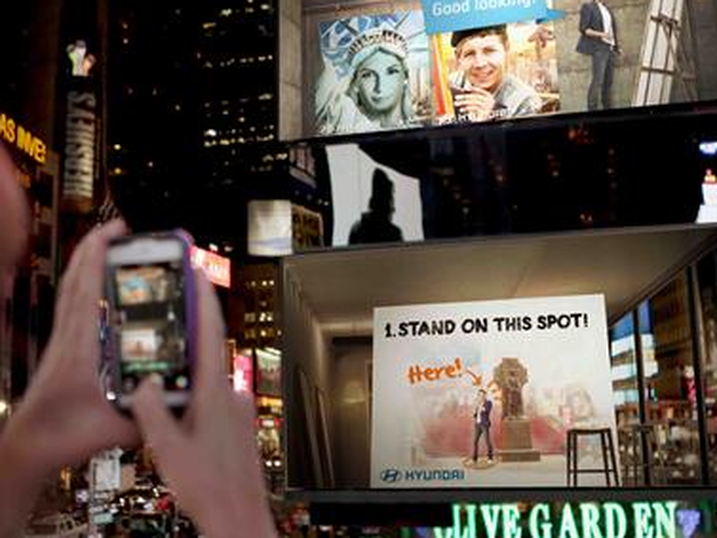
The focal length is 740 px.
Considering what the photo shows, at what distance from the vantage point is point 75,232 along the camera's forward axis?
59.2 metres

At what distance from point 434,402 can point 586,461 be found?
248cm

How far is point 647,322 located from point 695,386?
180 inches

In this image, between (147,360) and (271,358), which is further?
(271,358)

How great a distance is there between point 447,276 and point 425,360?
1794 mm

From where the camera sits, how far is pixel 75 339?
1302mm

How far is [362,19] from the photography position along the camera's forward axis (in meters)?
12.2

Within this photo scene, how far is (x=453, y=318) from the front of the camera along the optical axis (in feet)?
39.4

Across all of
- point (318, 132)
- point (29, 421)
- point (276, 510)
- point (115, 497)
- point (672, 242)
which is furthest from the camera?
point (115, 497)

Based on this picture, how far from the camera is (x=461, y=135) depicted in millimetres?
11921

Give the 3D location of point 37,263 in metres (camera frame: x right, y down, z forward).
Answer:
(-23.40, -0.36, 55.59)

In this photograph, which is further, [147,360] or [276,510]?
[276,510]

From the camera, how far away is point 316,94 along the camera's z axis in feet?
40.0

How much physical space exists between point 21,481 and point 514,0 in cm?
1148

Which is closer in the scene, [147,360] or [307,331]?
[147,360]

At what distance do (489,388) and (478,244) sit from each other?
2.97 meters

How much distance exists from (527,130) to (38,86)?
59568 mm

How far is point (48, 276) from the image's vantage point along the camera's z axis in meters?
58.8

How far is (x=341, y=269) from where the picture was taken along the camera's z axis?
35.1ft

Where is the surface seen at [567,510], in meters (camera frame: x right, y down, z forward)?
(3.45, 3.98, 11.91)

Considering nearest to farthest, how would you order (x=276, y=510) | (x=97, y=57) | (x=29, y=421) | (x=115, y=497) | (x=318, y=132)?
(x=29, y=421)
(x=318, y=132)
(x=276, y=510)
(x=115, y=497)
(x=97, y=57)

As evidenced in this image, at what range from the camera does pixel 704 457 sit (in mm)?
10954

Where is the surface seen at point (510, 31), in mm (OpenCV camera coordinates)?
(2299, -3573, 11279)
